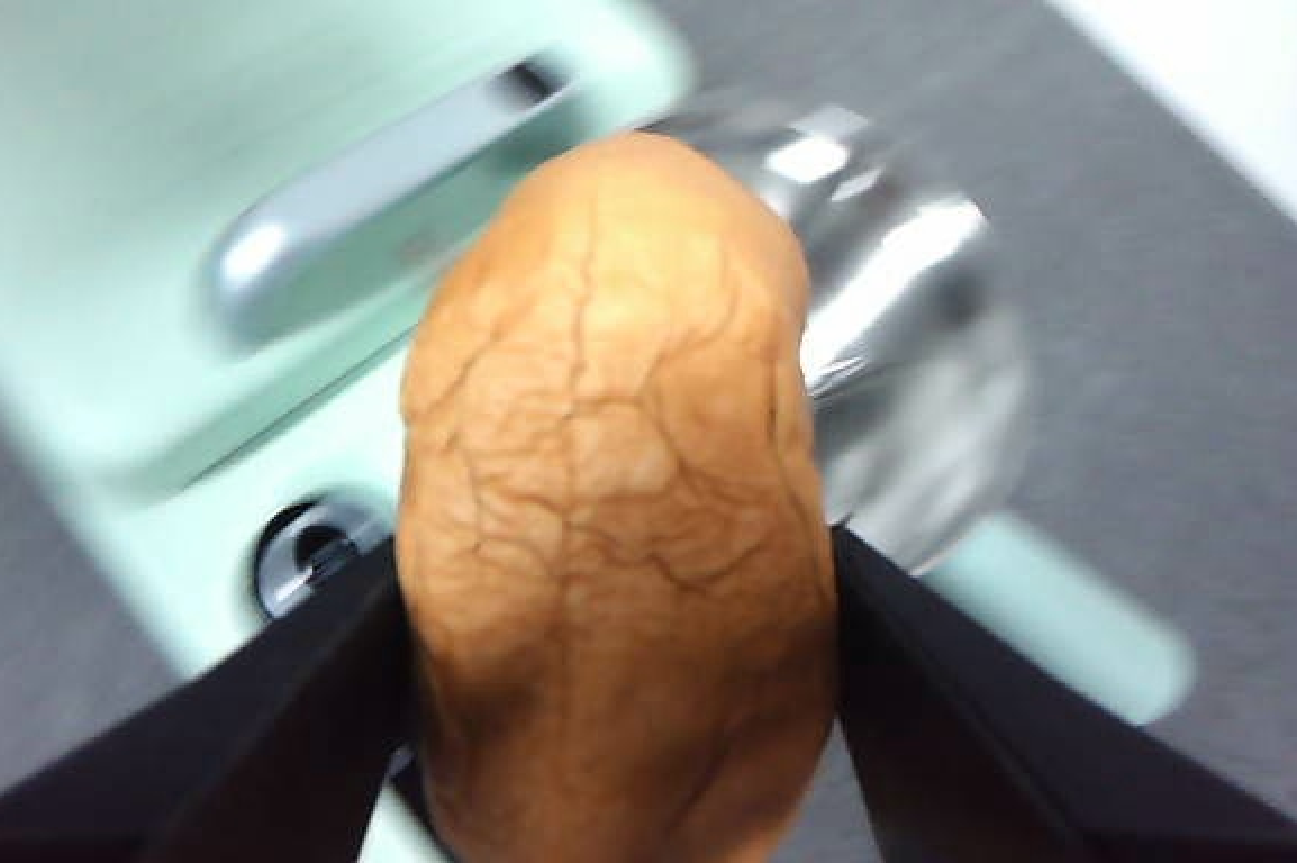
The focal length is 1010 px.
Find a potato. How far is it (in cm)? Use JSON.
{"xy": [614, 560], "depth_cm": 9.7}
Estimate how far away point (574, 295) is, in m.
0.101
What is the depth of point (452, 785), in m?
0.101
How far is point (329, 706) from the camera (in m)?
0.093
